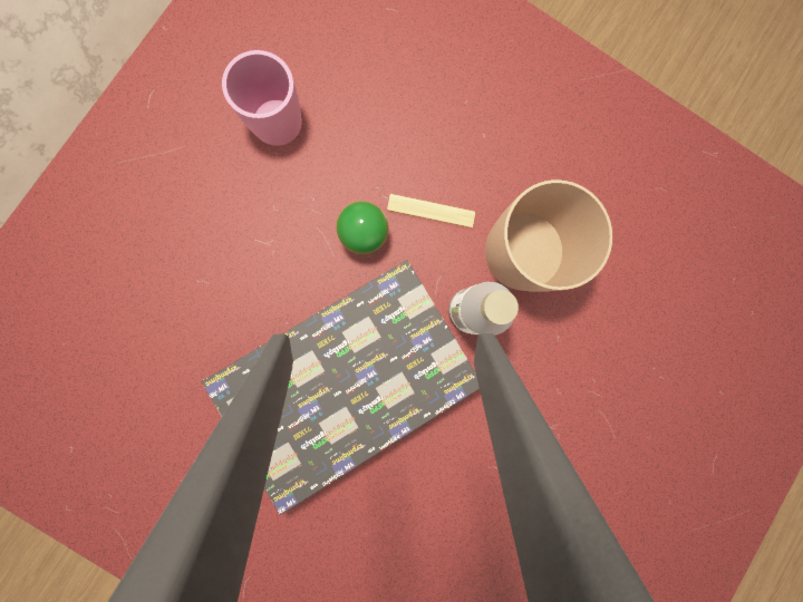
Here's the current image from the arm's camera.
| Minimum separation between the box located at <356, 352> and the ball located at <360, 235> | 26 millimeters |
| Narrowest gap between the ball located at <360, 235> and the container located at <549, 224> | 111 millimeters |
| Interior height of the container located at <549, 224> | 85 millimeters |
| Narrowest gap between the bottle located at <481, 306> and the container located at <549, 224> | 17 millimeters |
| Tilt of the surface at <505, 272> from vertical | 4 deg |
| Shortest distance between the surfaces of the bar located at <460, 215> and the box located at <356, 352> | 57 millimeters |
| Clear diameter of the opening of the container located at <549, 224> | 100 millimeters |
